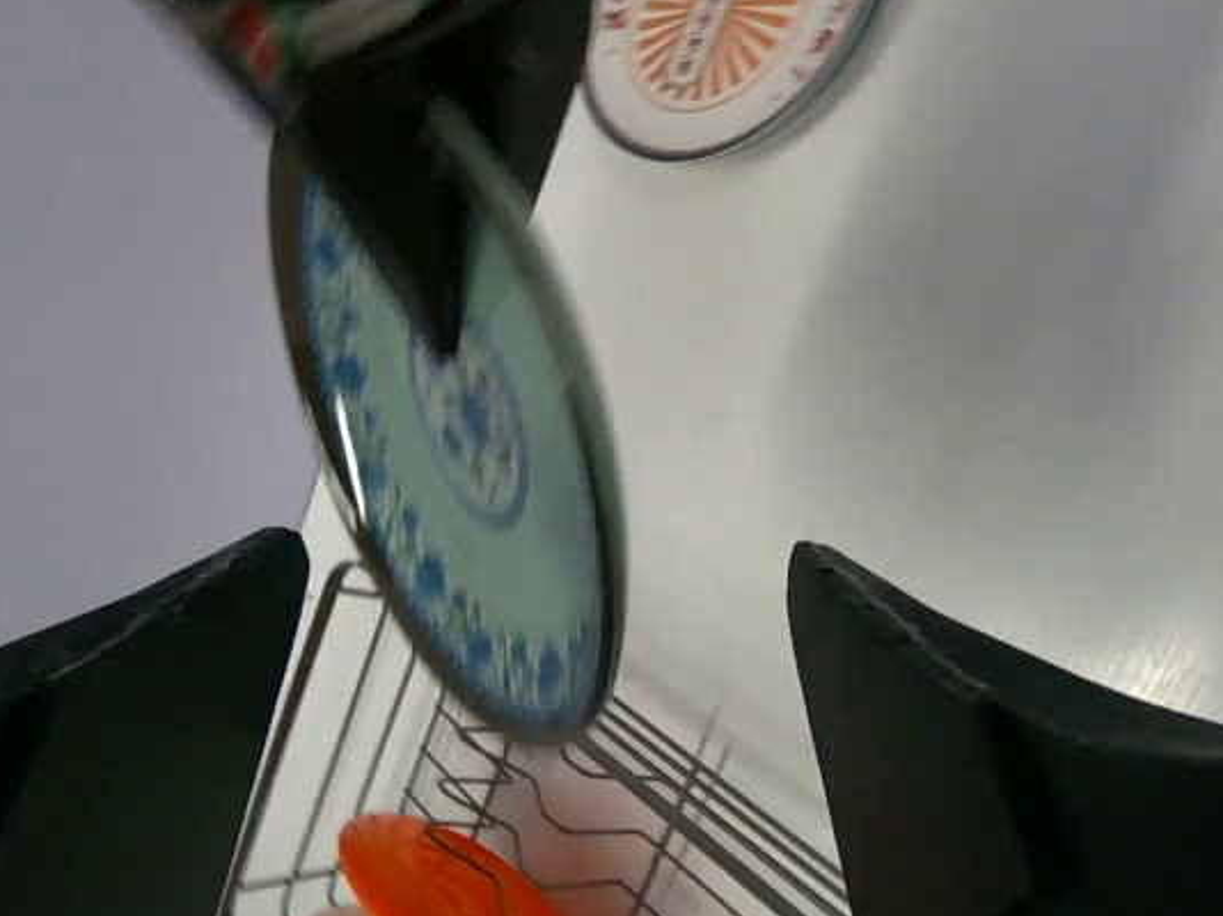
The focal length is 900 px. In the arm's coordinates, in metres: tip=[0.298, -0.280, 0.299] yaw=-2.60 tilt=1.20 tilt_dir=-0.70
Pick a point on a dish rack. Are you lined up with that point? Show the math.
Dish rack: pixel (685, 885)
Going straight down, the gripper lands at: (605, 564)
Error right in the image ≈ -0.164 m (measured parallel to the ground, though from here the point appears right of the landing spot)
Error up in the image ≈ -0.130 m
Image right, in the arm's axes = (cos(yaw), sin(yaw)) = (cos(-2.60), sin(-2.60)) = (-0.857, -0.516)
Image up, in the arm's axes = (-sin(yaw), cos(yaw)) = (0.516, -0.857)
Move = error right · image right + error up · image up = -0.164 · (-0.857, -0.516) + (-0.130) · (0.516, -0.857) = (0.073, 0.196) m
New position = tip + move = (0.298, -0.280) + (0.073, 0.196) = (0.371, -0.084) m
Length of the move = √(0.073² + 0.196²) = 0.209 m
Lined up (within 0.02 m)? 0.209 ≥ 0.02, so no
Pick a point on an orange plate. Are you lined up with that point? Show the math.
Orange plate: pixel (436, 889)
Going straight down, the gripper lands at: (605, 564)
Error right in the image ≈ -0.236 m
Error up in the image ≈ -0.126 m
Image right, in the arm's axes = (cos(yaw), sin(yaw)) = (cos(-2.60), sin(-2.60)) = (-0.857, -0.516)
Image up, in the arm's axes = (-sin(yaw), cos(yaw)) = (0.516, -0.857)
Move = error right · image right + error up · image up = -0.236 · (-0.857, -0.516) + (-0.126) · (0.516, -0.857) = (0.137, 0.230) m
New position = tip + move = (0.298, -0.280) + (0.137, 0.230) = (0.435, -0.050) m
Length of the move = √(0.137² + 0.230²) = 0.268 m
Lined up (within 0.02 m)? 0.268 ≥ 0.02, so no
